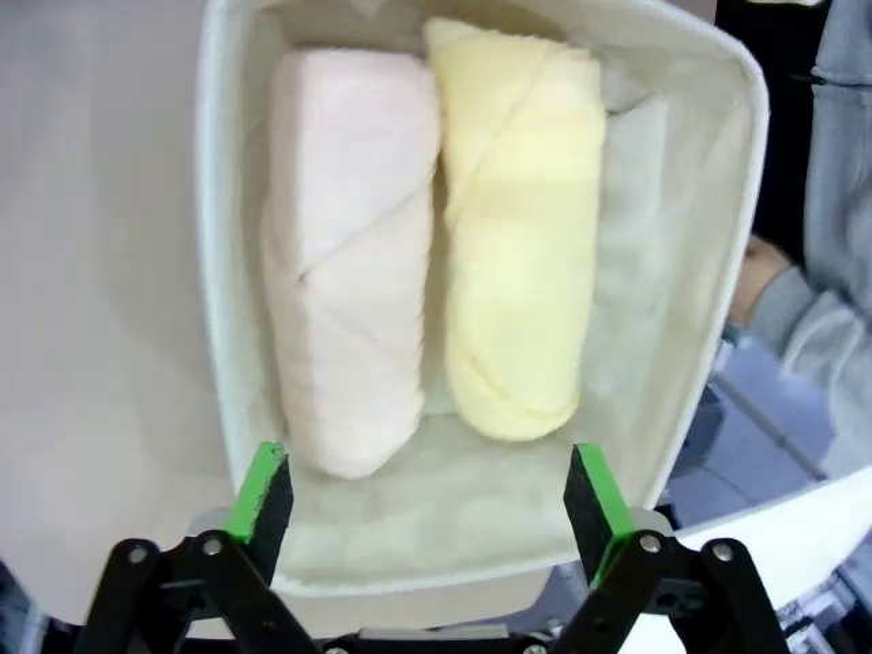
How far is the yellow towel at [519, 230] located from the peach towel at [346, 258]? 78 millimeters.
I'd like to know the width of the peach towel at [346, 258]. 74 millimeters.
